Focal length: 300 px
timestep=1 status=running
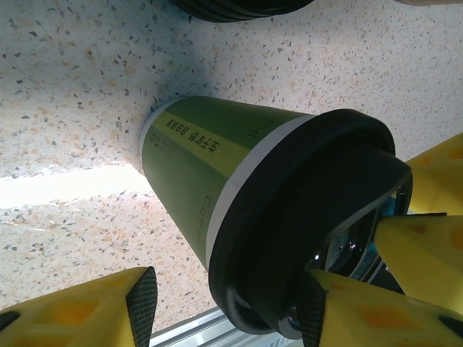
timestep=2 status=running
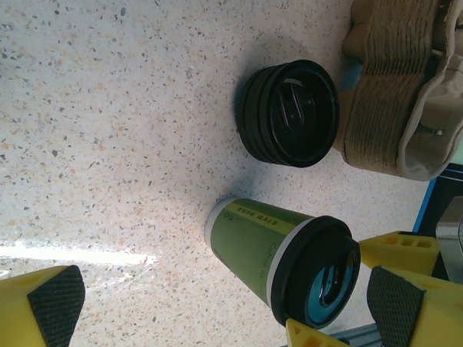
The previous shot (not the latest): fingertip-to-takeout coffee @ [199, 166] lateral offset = Left: 1.0 centimeters
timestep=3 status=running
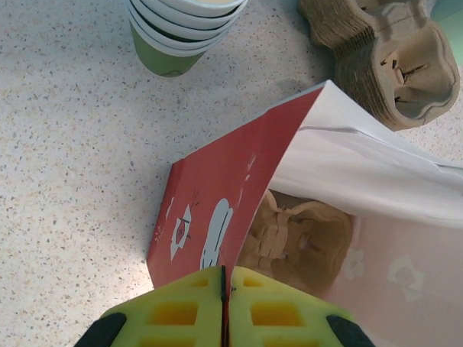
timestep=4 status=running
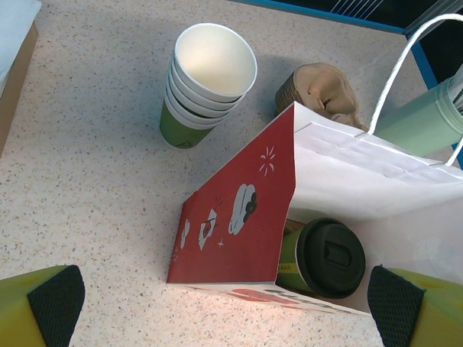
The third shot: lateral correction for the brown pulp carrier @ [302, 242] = Right
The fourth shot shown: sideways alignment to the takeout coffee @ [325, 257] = Right: 10.6 centimeters
